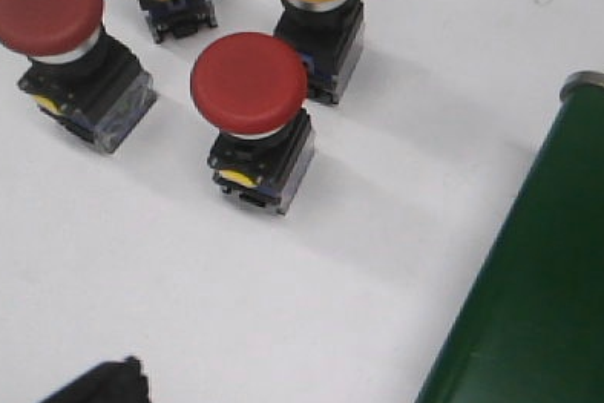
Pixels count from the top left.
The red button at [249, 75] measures 3.7 cm across.
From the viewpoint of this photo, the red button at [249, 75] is 24.8 cm away.
